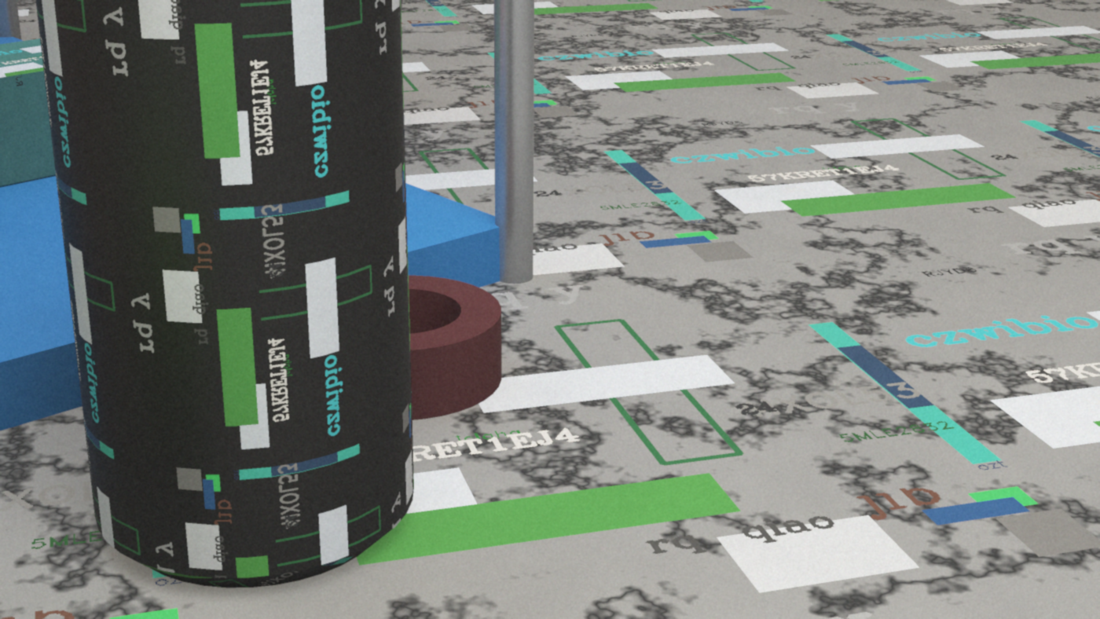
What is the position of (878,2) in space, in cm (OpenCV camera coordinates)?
(19.7, -18.4, 92.0)

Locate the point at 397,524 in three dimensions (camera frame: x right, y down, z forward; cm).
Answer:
(-3.2, 4.5, 32.2)

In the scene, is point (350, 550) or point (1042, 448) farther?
point (1042, 448)

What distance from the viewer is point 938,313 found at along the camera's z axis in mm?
452

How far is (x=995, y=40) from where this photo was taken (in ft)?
2.690

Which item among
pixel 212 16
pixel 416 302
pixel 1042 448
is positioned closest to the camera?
pixel 212 16

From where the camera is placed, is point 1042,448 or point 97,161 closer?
point 97,161

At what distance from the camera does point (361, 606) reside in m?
0.304

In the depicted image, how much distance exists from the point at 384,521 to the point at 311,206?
0.240 ft

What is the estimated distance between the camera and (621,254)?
1.636ft

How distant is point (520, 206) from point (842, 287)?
0.102 m

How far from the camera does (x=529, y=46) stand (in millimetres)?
447

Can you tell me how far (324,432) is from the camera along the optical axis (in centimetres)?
29.7

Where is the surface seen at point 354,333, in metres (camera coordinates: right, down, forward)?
(-0.038, 0.005, 0.295)

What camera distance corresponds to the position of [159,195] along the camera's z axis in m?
0.274

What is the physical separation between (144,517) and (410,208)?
20.0 centimetres

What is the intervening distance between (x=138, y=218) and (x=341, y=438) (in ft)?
0.192

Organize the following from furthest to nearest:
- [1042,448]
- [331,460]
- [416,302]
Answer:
[416,302] > [1042,448] > [331,460]

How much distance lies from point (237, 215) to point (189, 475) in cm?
5.4

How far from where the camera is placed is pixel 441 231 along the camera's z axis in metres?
0.464

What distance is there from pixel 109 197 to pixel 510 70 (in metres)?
0.190

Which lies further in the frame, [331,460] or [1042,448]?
[1042,448]

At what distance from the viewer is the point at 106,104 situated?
0.271 meters
